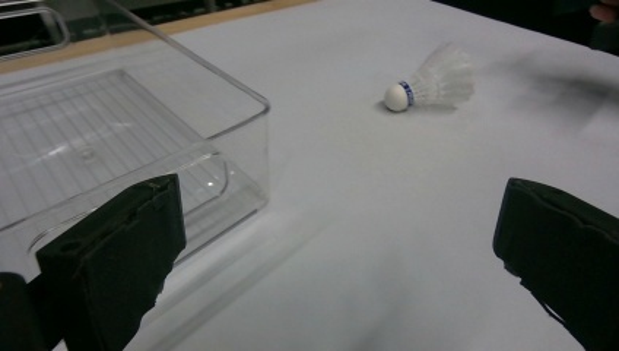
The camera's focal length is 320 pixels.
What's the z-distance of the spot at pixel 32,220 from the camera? Its depth is about 11.2cm.
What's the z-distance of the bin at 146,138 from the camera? Its depth is about 26.5cm.
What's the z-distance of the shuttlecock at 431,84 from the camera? Its depth is about 30.4cm.
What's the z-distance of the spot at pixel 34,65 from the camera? Its depth is about 33.4cm.
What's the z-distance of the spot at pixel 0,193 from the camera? Its depth is about 21.3cm.
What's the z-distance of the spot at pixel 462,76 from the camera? Its depth is about 29.9cm.
